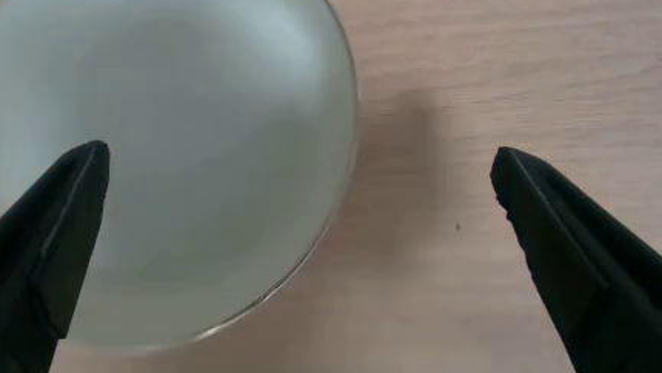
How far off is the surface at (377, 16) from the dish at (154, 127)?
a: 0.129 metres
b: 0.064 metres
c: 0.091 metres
c
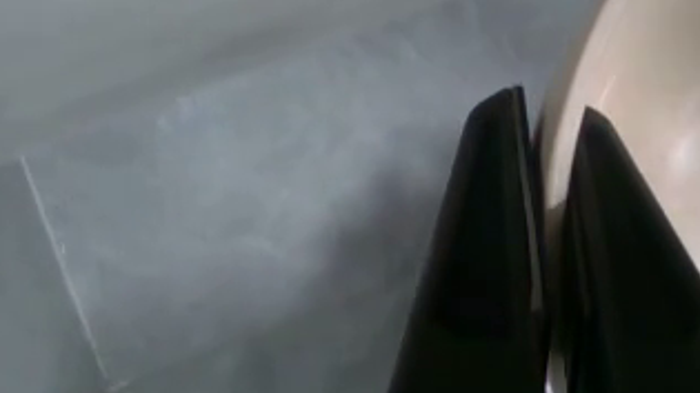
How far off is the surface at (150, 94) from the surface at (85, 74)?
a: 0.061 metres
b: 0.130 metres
b
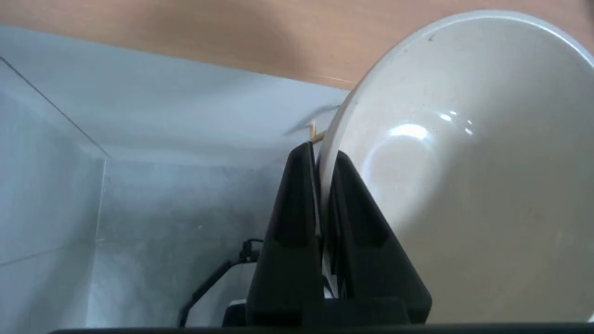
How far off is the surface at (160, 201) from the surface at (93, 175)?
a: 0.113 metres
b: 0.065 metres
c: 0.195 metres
c
